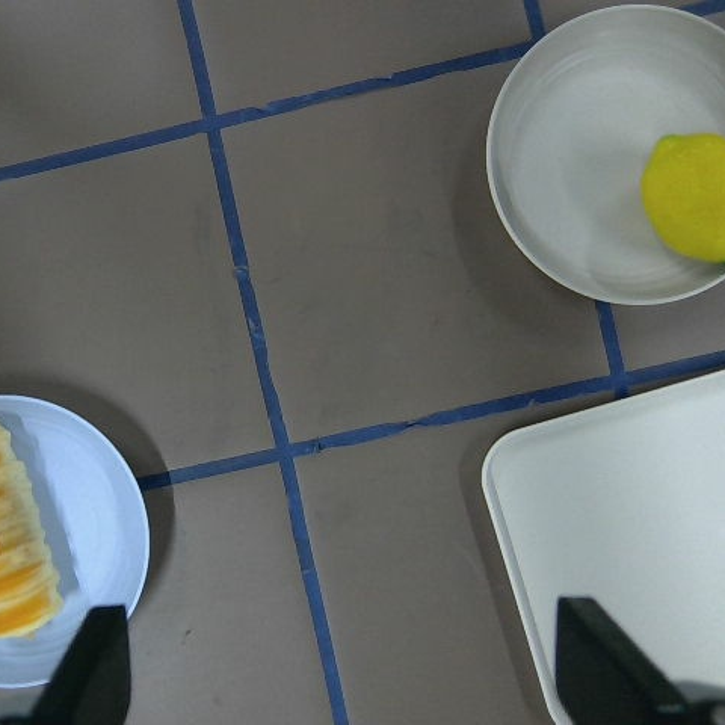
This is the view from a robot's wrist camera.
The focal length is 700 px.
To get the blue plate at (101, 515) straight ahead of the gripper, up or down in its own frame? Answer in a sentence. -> In the gripper frame, the vertical direction toward the blue plate at (101, 515) is down.
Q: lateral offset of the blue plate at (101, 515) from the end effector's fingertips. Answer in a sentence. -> The lateral offset of the blue plate at (101, 515) from the gripper fingertips is 0.143 m left.
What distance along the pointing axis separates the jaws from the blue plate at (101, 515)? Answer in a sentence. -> Along where the gripper points, the separation between its tips and the blue plate at (101, 515) is 0.331 m.
